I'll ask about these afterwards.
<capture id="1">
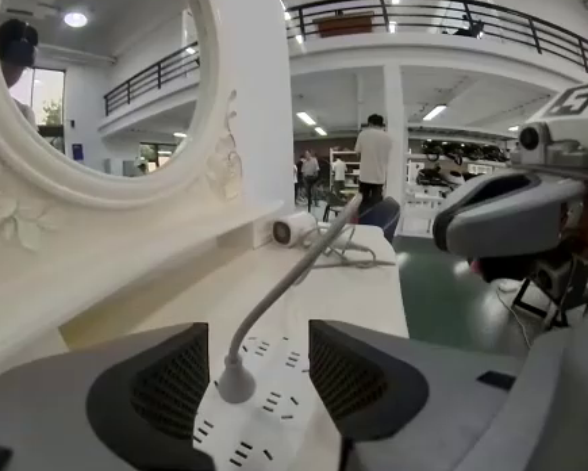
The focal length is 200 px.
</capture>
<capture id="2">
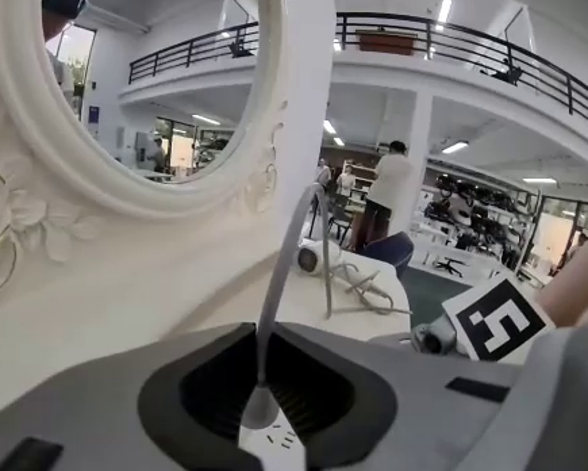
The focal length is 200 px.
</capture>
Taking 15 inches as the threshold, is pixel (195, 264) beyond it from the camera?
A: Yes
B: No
B
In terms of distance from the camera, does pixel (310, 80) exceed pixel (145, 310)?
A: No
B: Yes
B
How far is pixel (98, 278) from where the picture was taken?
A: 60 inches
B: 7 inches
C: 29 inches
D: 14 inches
B
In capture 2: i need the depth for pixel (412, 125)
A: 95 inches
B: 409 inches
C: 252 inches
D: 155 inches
A
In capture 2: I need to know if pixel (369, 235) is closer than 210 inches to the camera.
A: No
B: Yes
B
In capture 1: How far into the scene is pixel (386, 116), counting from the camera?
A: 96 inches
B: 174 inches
A
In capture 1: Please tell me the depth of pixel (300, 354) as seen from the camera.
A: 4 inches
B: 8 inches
B
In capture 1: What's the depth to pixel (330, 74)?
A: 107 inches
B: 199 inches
A
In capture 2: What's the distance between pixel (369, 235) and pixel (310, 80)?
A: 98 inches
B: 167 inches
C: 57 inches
A
